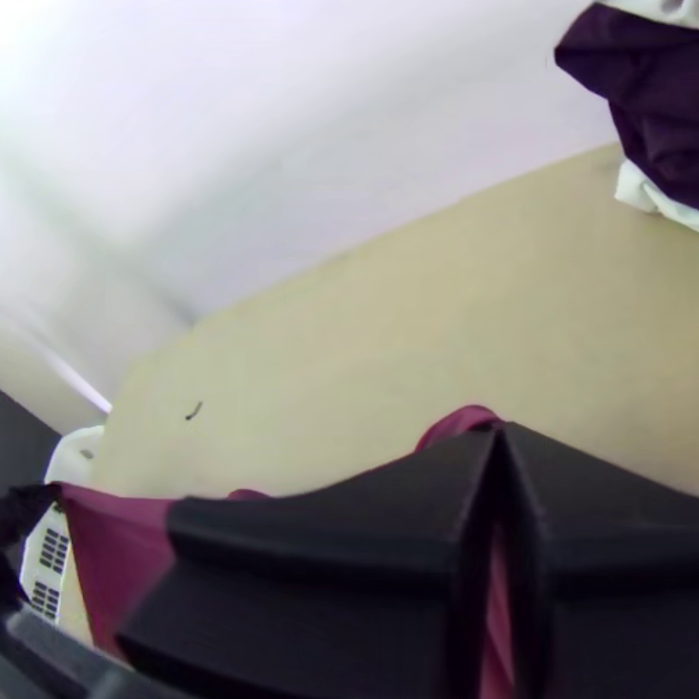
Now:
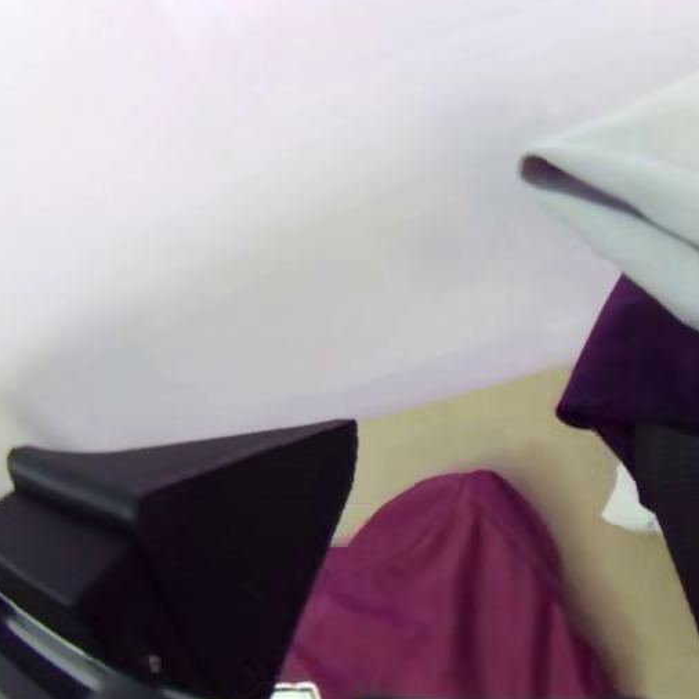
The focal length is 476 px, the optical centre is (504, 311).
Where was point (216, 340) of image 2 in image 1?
[344, 170]
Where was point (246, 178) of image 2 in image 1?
[377, 43]
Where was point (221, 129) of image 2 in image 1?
[360, 11]
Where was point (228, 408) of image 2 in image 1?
[347, 234]
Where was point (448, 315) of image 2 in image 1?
[521, 139]
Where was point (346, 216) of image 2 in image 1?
[447, 65]
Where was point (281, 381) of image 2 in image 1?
[393, 203]
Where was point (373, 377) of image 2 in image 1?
[466, 194]
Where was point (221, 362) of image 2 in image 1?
[346, 190]
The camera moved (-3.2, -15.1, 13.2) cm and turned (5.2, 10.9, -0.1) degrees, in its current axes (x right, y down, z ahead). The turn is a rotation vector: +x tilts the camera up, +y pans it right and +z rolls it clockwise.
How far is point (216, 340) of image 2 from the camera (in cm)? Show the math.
Same point in image 1: (344, 170)
Lens distortion: too large to triangulate
Depth by eye ≈ 37.3 cm
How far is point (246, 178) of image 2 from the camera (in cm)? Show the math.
Same point in image 1: (377, 43)
Lens distortion: too large to triangulate
Depth by eye ≈ 29.0 cm
